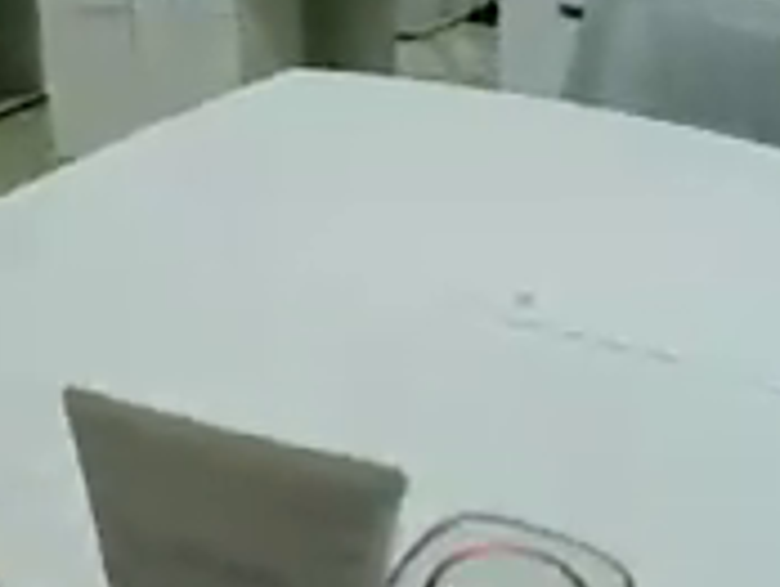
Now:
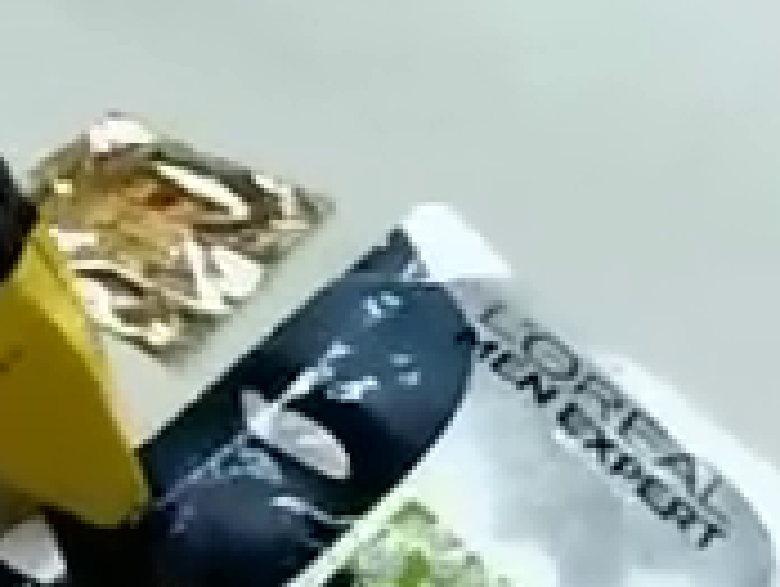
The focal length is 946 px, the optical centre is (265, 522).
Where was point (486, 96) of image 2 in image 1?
hidden
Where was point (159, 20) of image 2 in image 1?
out of view
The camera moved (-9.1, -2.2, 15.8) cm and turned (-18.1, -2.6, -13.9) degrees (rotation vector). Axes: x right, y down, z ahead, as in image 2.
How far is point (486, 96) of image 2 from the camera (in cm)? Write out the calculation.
Match in image 1: hidden, so can't triangulate
Estimated depth ≈ 24.5 cm
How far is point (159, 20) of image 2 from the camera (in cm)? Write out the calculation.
Match in image 1: out of view, so can't triangulate
Estimated depth ≈ 25.4 cm
